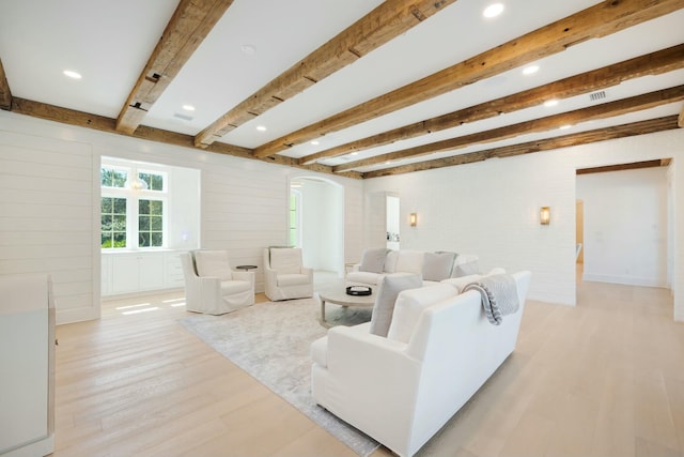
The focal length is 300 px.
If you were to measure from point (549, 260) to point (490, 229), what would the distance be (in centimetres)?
113

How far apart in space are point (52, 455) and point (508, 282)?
10.3 feet

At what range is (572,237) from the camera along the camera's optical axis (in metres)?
5.08

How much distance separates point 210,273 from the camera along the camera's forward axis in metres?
4.87

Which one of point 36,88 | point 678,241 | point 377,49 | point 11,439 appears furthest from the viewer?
point 678,241

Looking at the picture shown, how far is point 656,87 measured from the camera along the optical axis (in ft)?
10.8

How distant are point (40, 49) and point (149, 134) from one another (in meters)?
2.08

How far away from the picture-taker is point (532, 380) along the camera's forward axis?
2.54 metres

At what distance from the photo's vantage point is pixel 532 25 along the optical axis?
2227 mm

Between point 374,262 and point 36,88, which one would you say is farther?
point 374,262

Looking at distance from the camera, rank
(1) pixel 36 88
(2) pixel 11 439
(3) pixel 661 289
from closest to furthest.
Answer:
1. (2) pixel 11 439
2. (1) pixel 36 88
3. (3) pixel 661 289

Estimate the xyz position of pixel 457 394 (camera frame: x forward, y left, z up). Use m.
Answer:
(2.01, -0.78, -1.11)

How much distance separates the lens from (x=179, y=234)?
6594mm

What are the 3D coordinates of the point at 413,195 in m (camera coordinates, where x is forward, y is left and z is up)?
(7.21, -1.71, 0.80)

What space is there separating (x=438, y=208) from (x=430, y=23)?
4.91 meters

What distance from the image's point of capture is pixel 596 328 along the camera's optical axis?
12.7 feet

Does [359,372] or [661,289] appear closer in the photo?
[359,372]

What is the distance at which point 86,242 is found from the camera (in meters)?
4.18

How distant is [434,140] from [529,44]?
310 cm

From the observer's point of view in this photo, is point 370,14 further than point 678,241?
No

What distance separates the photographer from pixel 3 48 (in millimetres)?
2609

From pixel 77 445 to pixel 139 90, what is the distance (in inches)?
119

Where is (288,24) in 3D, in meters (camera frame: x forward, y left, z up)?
(2.22, 0.40, 1.51)
